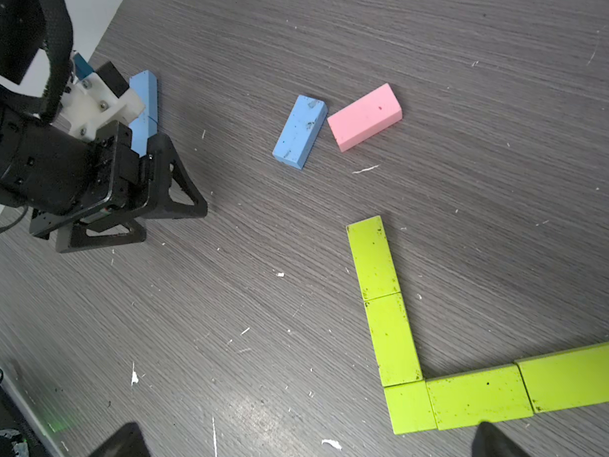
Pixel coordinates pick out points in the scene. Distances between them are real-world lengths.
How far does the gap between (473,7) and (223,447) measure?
0.425m

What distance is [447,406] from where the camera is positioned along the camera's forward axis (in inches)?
8.65

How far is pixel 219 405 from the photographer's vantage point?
296 mm

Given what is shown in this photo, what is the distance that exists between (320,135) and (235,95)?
0.120 meters

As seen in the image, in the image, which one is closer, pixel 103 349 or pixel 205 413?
pixel 205 413

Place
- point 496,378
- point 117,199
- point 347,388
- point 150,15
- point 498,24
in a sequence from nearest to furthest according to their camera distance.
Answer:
point 496,378, point 117,199, point 347,388, point 498,24, point 150,15

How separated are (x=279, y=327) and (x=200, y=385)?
9.2 centimetres

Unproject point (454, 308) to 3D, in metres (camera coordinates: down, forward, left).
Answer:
(0.057, 0.248, -0.114)

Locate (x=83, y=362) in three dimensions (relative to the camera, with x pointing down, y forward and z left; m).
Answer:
(0.136, 0.364, 0.238)

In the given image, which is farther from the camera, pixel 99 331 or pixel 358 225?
pixel 99 331

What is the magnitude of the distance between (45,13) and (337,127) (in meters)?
0.206

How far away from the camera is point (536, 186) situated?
248mm

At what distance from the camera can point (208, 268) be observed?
33.7 cm

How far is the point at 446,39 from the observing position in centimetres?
30.6

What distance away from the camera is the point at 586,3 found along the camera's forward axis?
0.270 meters

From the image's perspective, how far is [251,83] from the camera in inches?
14.88

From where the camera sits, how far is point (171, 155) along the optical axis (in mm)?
270

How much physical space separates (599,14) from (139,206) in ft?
1.243

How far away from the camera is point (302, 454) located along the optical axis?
0.260m

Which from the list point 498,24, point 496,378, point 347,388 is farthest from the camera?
point 498,24

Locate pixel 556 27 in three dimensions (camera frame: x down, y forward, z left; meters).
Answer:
(-0.152, 0.273, -0.206)

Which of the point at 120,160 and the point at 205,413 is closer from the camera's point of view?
the point at 120,160

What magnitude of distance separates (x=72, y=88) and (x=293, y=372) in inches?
10.83
